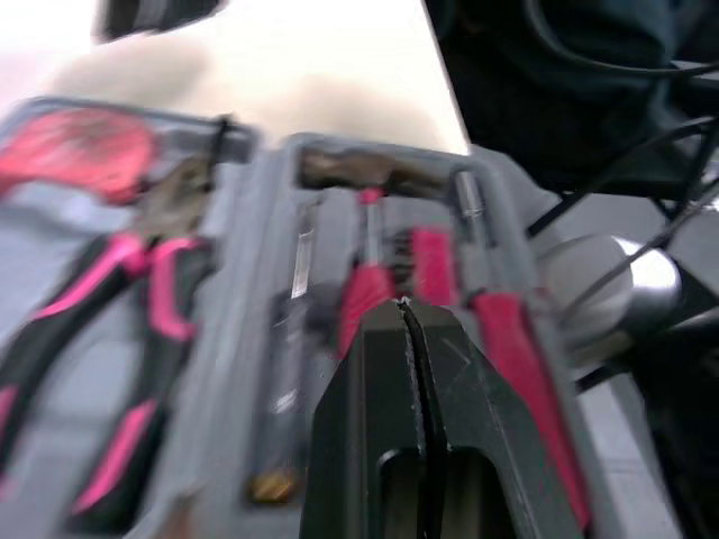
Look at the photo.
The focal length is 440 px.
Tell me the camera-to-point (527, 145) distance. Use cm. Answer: 78.2
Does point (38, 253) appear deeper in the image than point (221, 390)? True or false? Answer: true
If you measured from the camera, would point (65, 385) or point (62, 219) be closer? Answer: point (65, 385)
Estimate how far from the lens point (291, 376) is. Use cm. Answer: 15.2
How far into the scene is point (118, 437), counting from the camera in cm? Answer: 12.4
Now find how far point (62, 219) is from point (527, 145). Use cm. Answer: 76.1
